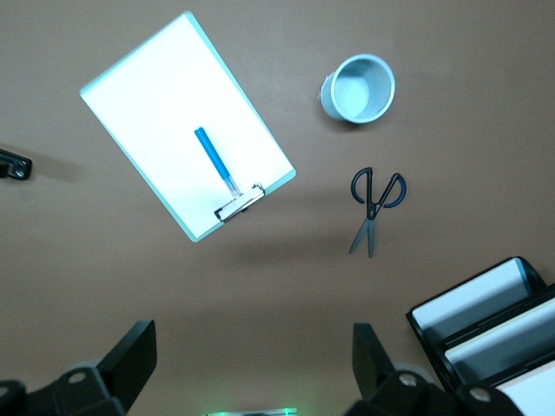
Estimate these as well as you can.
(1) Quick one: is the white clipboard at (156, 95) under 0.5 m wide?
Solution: Yes
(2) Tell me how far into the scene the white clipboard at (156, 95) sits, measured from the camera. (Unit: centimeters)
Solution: Somewhere near 54.4 cm.
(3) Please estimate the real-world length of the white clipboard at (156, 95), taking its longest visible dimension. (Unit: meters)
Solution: I make the white clipboard at (156, 95) about 0.314 m.
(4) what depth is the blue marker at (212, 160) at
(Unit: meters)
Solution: Around 0.556 m.
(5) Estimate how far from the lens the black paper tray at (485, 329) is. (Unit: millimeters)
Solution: 534 mm or so.
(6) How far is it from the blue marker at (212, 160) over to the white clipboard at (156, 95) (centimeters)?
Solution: Approximately 13.9 cm.
